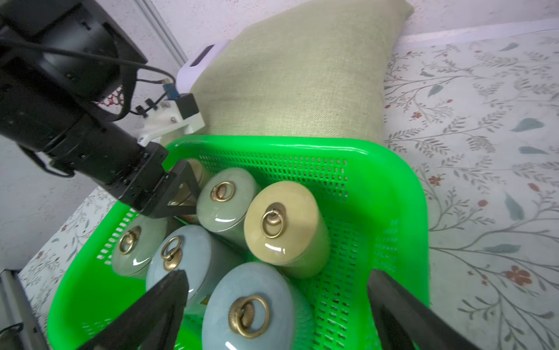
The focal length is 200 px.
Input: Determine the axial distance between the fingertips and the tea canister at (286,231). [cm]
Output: 7.1 centimeters.
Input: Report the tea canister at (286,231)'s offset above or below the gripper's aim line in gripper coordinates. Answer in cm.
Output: Down by 3.5 centimeters.
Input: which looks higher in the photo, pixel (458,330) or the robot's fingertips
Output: The robot's fingertips.
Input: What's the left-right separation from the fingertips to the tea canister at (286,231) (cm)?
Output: Right by 0.7 centimeters.
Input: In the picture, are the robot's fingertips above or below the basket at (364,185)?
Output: Below.
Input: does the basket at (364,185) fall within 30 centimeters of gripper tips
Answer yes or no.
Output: Yes.
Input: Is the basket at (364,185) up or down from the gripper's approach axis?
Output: Down.
